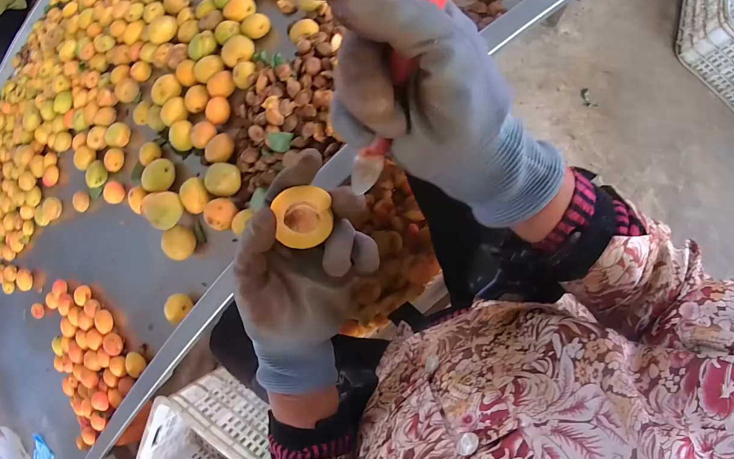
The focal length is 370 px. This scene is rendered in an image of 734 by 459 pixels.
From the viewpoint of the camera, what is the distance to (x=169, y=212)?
0.40 meters

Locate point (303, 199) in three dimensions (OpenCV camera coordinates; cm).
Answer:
(-4.2, -2.0, 24.3)

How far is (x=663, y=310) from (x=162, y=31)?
25.43 inches

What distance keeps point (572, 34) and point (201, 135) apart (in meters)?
0.85

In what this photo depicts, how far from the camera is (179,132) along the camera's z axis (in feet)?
1.39

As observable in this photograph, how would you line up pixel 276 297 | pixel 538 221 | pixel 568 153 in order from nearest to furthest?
pixel 538 221, pixel 276 297, pixel 568 153

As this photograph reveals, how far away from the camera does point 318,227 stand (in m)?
0.24

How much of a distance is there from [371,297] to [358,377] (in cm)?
26.2

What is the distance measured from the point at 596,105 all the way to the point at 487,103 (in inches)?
30.81

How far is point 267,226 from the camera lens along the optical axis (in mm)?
232

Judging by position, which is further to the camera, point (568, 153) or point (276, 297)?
point (568, 153)

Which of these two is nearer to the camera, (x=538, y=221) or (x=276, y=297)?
(x=538, y=221)

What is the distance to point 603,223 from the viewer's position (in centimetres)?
17.2

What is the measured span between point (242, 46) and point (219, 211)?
212 millimetres

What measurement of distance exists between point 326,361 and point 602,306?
20.1cm

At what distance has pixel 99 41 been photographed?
1.438 feet

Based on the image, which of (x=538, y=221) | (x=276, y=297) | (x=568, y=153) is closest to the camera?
(x=538, y=221)

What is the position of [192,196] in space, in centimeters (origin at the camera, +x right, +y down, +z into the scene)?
(-21.3, -4.6, 41.6)

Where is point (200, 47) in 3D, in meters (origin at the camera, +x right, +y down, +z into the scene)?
(-0.219, -0.249, 0.415)

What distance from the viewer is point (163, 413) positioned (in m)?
0.65

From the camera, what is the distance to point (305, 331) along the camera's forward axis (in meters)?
0.25

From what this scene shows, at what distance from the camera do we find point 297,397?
0.824ft

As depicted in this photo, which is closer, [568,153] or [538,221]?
[538,221]
